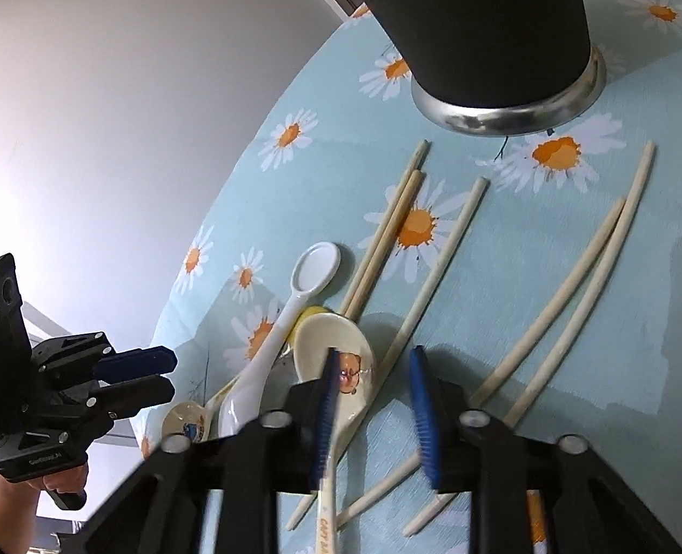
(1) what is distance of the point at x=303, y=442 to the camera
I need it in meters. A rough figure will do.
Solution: 0.07 meters
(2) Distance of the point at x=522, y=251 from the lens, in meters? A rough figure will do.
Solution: 0.12 meters
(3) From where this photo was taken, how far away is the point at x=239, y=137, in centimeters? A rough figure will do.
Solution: 130 centimeters
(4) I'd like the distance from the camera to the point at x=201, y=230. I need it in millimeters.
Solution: 280 millimeters
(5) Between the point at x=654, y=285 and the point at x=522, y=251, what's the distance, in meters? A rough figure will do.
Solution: 0.06 meters
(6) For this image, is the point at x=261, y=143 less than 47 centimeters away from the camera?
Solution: yes
